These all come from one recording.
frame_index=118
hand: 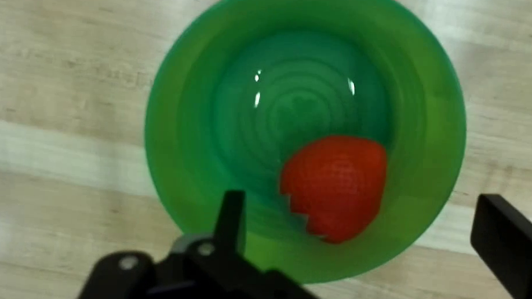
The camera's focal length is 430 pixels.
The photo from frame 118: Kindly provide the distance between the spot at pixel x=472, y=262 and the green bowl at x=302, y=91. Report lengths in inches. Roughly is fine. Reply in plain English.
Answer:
The distance from the spot at pixel x=472, y=262 to the green bowl at x=302, y=91 is 5 inches.
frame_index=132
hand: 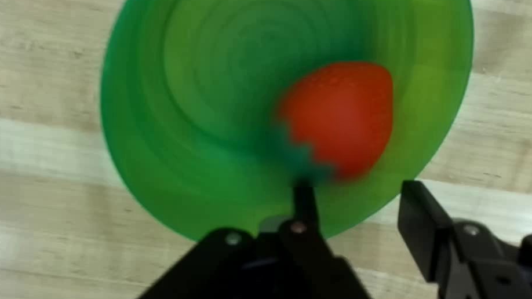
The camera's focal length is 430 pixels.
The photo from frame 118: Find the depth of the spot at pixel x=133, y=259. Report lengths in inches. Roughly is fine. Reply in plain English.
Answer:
The spot at pixel x=133, y=259 is at a depth of 4 inches.
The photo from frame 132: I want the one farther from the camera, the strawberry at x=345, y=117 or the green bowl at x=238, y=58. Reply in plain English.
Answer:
From the camera's viewpoint, the farther of the strawberry at x=345, y=117 and the green bowl at x=238, y=58 is the green bowl.
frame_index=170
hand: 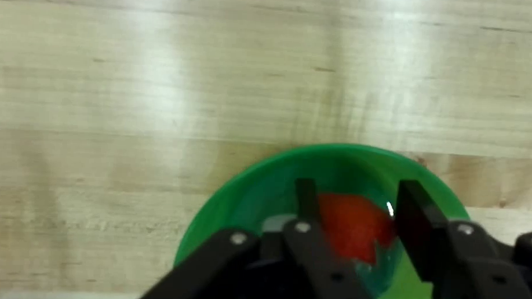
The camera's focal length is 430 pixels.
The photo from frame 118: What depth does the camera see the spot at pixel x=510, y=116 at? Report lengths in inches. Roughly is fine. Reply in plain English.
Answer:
The spot at pixel x=510, y=116 has a depth from the camera of 8 inches.
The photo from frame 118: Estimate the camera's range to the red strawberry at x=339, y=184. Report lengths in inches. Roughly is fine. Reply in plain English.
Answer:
The red strawberry at x=339, y=184 has a depth from the camera of 7 inches.
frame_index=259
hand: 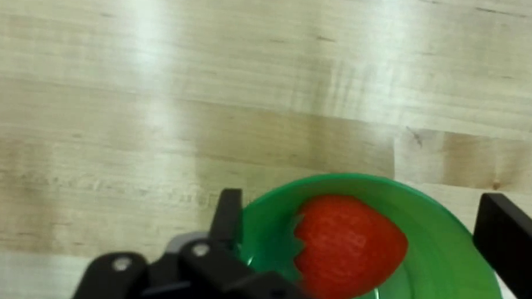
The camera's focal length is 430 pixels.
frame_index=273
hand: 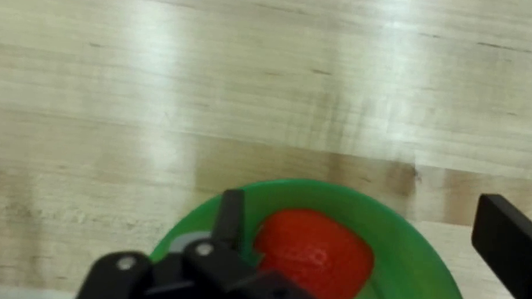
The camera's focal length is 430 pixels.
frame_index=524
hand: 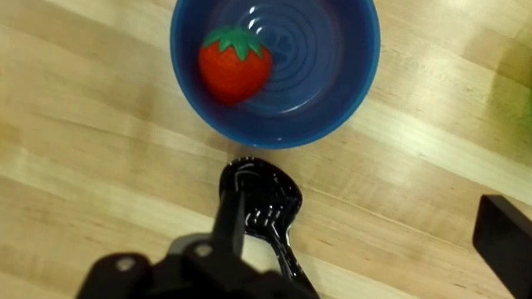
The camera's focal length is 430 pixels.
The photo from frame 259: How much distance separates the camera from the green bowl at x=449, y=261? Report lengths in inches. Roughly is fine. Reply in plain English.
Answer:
In camera coordinates, the green bowl at x=449, y=261 has a depth of 7 inches.
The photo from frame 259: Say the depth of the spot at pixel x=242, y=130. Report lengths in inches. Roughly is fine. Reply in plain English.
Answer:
The spot at pixel x=242, y=130 has a depth from the camera of 8 inches.
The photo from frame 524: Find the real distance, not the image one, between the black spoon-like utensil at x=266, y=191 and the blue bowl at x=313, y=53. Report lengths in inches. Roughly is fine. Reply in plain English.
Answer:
Measured point to point, the black spoon-like utensil at x=266, y=191 and the blue bowl at x=313, y=53 are 4 inches apart.
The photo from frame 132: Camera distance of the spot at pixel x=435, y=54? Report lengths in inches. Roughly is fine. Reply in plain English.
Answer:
As far as I can tell, the spot at pixel x=435, y=54 is 7 inches from the camera.
